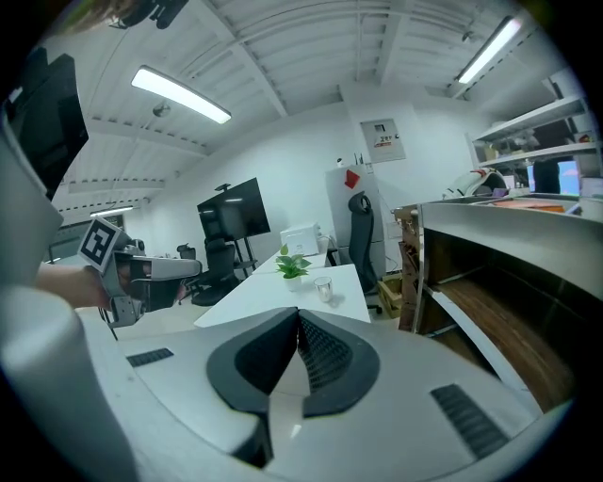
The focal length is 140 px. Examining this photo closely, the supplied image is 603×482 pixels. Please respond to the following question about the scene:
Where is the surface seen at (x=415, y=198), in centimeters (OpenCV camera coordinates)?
(148.3, -52.7, 146.8)

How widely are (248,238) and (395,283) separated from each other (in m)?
2.28

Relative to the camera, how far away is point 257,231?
5.806ft

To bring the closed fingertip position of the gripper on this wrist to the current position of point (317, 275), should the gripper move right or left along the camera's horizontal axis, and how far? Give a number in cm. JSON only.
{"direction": "right", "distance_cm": 11.8}

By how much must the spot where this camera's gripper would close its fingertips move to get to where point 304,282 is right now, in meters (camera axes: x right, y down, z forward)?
(0.041, 0.195, 0.690)

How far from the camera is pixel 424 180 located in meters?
1.39

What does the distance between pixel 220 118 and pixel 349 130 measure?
1655 mm

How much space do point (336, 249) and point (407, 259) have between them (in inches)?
33.93

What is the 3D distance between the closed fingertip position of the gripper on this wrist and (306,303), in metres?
0.55

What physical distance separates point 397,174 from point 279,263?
1775mm

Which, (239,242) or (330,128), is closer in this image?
(330,128)

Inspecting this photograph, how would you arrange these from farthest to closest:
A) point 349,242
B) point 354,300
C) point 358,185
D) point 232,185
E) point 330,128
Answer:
point 232,185
point 330,128
point 349,242
point 358,185
point 354,300

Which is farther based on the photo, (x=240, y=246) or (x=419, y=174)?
(x=240, y=246)

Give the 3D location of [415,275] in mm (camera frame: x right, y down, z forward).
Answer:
(585, 180, 590)

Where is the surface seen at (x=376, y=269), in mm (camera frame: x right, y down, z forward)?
(868, 337, 1462)

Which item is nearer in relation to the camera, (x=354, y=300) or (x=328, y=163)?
(x=354, y=300)

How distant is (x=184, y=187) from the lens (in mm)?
2590

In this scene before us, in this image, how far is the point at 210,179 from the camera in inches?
93.02

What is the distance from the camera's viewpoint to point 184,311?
196.8 cm

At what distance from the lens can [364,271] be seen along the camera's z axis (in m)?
1.04

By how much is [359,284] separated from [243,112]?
8.494 feet

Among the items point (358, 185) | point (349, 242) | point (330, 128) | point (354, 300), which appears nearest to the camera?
point (354, 300)

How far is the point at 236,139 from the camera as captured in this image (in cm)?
206.4

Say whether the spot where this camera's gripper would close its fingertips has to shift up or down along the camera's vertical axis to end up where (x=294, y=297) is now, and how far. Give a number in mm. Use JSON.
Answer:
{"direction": "down", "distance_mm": 234}

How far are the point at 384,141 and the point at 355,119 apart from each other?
476 mm

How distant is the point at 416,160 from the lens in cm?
135.8

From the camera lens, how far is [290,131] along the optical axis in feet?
6.04
